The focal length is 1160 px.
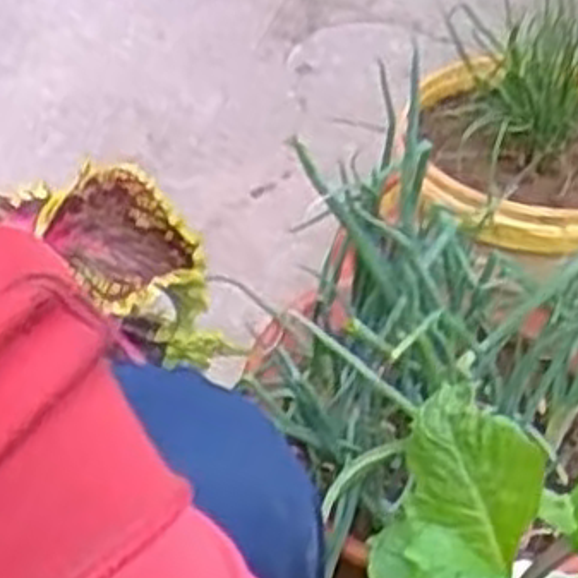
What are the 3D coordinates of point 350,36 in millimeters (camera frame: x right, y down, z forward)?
(78, -312, 1450)

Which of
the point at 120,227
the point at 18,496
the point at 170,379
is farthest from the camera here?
the point at 120,227

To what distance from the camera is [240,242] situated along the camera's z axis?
125.9 centimetres

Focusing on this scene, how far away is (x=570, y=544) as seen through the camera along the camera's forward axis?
1.572ft

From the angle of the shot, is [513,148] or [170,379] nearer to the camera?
[170,379]

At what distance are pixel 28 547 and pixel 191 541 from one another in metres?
0.041

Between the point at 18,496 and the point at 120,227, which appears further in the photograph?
the point at 120,227

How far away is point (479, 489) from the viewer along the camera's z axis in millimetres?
482

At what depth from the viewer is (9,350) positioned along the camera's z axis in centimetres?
27.1

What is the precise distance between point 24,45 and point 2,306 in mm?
1231

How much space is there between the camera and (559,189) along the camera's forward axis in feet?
3.132

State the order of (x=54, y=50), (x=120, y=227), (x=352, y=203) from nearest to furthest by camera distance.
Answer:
(x=120, y=227), (x=352, y=203), (x=54, y=50)

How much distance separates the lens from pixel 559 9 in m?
0.893

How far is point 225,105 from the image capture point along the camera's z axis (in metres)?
1.371

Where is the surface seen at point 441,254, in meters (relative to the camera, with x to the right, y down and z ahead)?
(0.097, -0.022, 0.733)

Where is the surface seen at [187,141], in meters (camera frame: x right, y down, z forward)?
(-0.113, -0.166, 1.331)

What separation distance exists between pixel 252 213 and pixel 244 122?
0.439ft

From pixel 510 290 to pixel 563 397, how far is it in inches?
3.28

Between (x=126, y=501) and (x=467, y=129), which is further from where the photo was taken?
(x=467, y=129)

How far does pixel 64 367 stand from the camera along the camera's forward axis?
0.909 feet

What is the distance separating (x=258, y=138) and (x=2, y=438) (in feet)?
3.497

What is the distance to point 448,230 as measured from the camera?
71.8cm

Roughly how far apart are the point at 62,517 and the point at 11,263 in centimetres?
7.0
